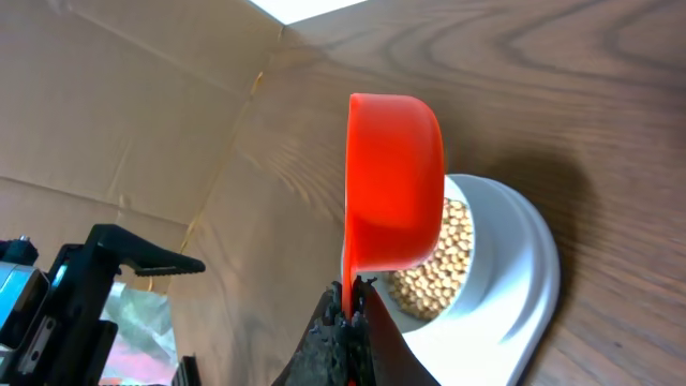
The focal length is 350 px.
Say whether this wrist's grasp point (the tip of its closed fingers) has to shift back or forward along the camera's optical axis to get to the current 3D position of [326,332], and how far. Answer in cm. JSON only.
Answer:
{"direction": "back", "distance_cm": 2.0}

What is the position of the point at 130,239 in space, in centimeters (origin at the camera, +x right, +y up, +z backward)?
(-16.9, -3.9, -27.9)

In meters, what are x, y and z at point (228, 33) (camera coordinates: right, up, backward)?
(-0.276, 0.393, -0.865)

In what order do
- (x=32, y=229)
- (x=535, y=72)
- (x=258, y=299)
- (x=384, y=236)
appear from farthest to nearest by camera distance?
1. (x=32, y=229)
2. (x=258, y=299)
3. (x=535, y=72)
4. (x=384, y=236)

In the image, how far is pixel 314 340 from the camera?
2.83 inches

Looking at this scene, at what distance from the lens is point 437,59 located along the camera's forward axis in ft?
1.330

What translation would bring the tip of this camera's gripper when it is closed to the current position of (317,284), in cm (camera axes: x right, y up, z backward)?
(-2.7, -8.4, -34.7)

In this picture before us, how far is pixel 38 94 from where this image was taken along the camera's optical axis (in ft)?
2.381

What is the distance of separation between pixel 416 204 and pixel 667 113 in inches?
9.14

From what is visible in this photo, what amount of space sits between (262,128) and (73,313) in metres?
0.594

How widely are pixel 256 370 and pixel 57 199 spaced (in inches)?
26.02

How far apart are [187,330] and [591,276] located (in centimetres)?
76.0

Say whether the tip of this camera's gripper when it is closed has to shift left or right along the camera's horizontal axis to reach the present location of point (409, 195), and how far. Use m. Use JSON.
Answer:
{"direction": "right", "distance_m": 0.019}

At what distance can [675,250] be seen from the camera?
19.6 cm

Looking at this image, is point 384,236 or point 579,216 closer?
point 384,236

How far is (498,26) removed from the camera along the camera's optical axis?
35.0cm

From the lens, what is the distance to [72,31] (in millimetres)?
723

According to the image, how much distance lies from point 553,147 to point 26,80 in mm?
945

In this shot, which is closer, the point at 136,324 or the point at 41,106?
the point at 41,106

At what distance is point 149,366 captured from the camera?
1020 mm

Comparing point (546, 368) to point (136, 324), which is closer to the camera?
point (546, 368)

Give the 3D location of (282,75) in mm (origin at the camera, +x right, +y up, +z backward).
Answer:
(-132, 266, -802)

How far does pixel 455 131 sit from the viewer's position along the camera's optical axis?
35.0cm

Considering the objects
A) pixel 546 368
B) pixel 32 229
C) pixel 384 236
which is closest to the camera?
pixel 384 236

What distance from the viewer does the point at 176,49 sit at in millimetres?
820

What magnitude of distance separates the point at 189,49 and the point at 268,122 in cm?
28.4

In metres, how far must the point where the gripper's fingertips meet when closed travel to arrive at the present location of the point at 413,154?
0.050
